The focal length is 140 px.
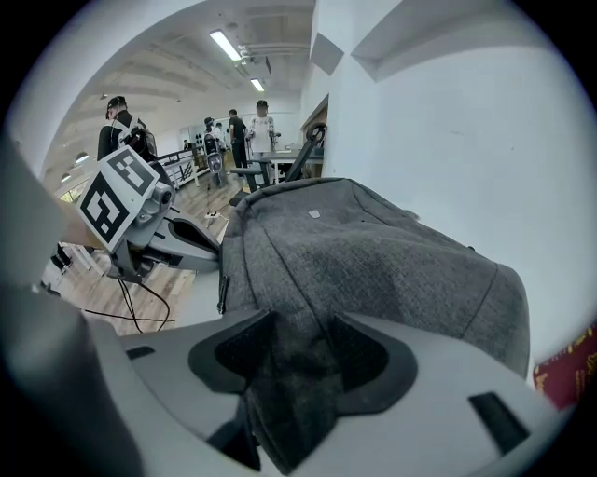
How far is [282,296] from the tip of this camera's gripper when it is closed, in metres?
0.012

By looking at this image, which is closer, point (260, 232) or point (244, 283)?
point (244, 283)

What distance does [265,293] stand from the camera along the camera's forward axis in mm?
116

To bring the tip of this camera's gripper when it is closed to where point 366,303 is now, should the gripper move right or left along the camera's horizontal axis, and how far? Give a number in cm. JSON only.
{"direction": "right", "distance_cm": 6.3}

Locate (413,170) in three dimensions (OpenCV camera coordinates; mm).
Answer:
(431, -270, 418)

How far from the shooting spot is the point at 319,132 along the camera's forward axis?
990 mm

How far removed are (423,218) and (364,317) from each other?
510mm

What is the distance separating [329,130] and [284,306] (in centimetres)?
117.5

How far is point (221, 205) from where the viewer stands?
7.197 ft

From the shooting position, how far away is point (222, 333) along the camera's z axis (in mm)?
64

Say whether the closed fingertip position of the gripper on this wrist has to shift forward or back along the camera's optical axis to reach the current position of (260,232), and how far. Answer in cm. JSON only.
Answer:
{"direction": "forward", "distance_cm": 8.0}

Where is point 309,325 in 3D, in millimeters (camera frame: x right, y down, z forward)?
(7, 66, 102)

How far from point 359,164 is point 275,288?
36.61 inches

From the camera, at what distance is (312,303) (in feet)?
0.359

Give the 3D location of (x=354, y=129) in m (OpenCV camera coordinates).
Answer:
(0.319, -0.653, 0.666)

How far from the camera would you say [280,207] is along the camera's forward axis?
0.251 meters

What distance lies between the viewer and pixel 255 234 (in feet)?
0.605

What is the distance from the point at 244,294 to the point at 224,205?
8.240ft

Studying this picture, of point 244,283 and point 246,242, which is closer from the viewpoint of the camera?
point 244,283

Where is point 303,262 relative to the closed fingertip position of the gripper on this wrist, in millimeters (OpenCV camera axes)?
(10, -34, 25)

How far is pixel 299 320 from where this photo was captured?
3.88 inches

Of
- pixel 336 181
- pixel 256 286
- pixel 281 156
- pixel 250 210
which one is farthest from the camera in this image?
pixel 281 156

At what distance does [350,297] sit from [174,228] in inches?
8.79

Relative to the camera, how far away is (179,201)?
246.5 cm

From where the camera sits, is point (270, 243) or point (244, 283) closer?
point (244, 283)

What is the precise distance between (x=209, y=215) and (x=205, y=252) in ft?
7.119

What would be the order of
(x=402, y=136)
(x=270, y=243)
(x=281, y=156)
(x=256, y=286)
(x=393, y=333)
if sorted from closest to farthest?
(x=393, y=333) → (x=256, y=286) → (x=270, y=243) → (x=402, y=136) → (x=281, y=156)
